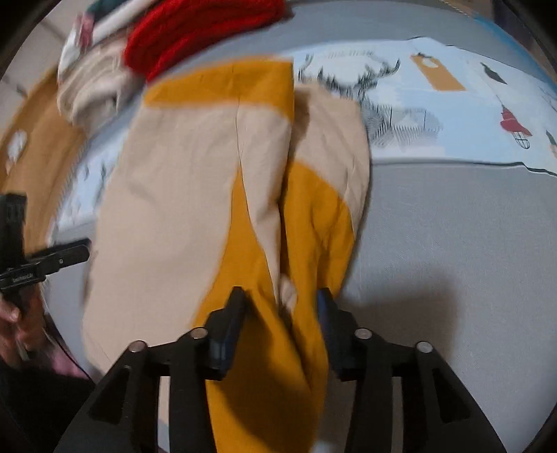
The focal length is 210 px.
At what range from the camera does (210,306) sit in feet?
0.41

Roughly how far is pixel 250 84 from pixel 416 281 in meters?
0.22

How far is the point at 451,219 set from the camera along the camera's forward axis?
14.0 centimetres

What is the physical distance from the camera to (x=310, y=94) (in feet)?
0.63

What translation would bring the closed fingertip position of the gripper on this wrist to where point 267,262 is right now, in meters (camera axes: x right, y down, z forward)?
(-0.008, -0.021, -0.001)

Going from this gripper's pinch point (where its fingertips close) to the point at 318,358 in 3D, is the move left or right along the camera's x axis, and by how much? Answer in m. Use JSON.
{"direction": "right", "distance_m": 0.022}

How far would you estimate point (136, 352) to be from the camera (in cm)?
6.2

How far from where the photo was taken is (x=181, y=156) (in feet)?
0.56

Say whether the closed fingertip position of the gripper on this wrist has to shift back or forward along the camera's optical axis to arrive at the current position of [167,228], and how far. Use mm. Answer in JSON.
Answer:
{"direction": "forward", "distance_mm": 32}

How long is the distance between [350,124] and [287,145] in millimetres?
75

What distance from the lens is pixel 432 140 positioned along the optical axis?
0.540 feet

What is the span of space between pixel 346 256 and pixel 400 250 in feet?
0.16

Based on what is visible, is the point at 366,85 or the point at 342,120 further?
the point at 366,85

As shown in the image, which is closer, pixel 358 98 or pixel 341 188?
pixel 341 188

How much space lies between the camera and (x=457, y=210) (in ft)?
0.46

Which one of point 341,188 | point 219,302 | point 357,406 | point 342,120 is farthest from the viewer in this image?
point 342,120

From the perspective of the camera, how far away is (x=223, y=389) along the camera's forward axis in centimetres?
9.2

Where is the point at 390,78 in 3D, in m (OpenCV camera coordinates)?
(0.153, -0.216, 0.207)

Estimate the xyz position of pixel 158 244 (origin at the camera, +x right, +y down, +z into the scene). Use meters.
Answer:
(-0.101, 0.007, 0.160)

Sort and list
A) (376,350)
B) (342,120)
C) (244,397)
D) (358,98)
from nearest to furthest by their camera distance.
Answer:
(376,350) < (244,397) < (342,120) < (358,98)

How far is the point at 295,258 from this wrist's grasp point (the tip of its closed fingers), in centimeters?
2.5

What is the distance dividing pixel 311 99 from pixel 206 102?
0.10 m

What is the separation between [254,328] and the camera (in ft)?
0.36

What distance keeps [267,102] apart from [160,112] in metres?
0.13

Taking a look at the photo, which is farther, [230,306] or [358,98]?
[358,98]

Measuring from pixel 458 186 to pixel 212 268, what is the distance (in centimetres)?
22.2

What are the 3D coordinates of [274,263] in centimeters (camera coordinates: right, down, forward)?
(-0.3, 1.6, 12.8)
